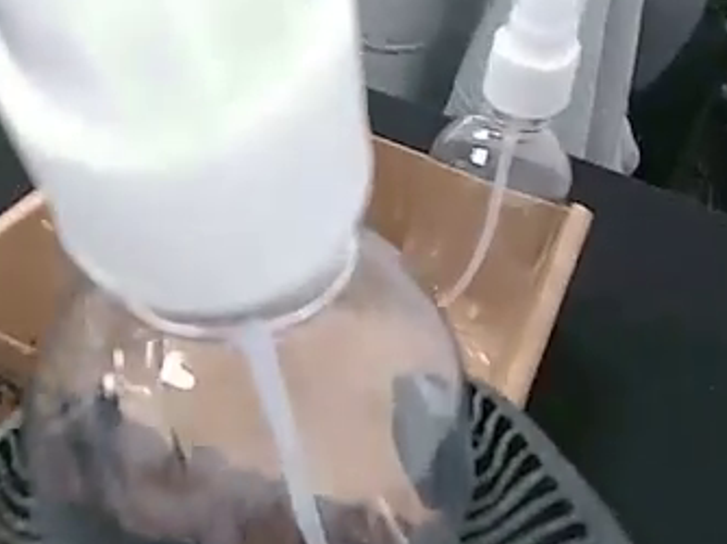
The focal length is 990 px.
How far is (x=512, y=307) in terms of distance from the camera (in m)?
0.334

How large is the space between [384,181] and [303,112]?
0.278m

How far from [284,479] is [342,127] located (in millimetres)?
37

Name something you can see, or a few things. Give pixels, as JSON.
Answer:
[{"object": "clear bottle", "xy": [247, 473]}]

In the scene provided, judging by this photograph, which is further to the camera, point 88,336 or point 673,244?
point 673,244

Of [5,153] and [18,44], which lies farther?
[5,153]

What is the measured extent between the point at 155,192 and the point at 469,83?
1.906ft

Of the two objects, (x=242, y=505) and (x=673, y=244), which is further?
(x=673, y=244)

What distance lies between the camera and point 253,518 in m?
0.099

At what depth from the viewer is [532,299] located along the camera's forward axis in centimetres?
31.0

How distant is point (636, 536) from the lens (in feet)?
0.968

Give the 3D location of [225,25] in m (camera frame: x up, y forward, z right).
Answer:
(0.017, 0.067, -0.009)

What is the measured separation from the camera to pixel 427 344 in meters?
0.107

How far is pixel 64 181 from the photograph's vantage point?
0.242ft

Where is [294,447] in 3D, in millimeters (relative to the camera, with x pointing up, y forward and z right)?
(-17, 97, -7)

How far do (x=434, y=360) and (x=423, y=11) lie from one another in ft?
1.842

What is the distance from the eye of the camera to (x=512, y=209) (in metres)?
0.297

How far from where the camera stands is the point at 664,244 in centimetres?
41.1
